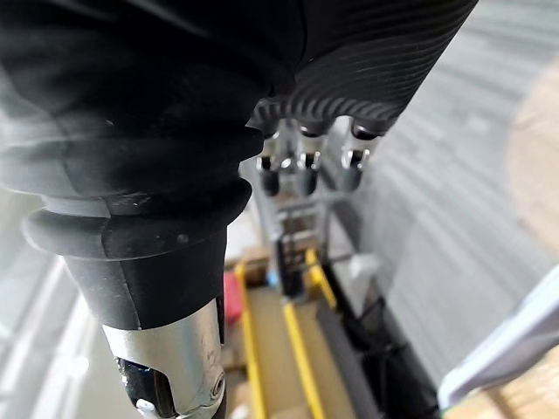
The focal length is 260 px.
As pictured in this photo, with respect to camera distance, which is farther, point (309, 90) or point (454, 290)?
point (454, 290)

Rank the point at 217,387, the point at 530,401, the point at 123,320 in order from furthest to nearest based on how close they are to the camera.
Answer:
the point at 530,401, the point at 217,387, the point at 123,320

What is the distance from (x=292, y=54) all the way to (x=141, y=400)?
108mm

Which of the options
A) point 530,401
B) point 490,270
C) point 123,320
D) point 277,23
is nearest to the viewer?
point 277,23

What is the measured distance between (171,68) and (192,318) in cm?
6.6

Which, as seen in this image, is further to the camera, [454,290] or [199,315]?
[454,290]

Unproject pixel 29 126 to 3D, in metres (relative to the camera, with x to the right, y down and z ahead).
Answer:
(-0.044, -0.017, 0.048)

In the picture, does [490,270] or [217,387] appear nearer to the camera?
[217,387]

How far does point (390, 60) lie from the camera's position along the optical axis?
0.063 meters

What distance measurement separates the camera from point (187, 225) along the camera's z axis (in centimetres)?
6.5

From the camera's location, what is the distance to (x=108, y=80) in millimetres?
44

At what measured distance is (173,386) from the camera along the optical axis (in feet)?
0.267

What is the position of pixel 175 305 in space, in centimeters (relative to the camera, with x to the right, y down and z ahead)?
(-2.8, 2.5, 7.7)

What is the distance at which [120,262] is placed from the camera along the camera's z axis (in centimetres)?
6.8

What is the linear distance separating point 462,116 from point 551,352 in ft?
2.694

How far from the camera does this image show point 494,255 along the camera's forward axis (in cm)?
82.4

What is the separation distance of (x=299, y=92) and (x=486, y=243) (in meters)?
1.025

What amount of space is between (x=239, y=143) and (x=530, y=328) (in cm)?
29.8

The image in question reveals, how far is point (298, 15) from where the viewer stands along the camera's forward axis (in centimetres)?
4.8

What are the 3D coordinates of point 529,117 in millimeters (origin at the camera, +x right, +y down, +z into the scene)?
(629, -252, 635)

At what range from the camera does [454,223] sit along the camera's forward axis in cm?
94.3

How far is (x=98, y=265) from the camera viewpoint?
0.065 metres
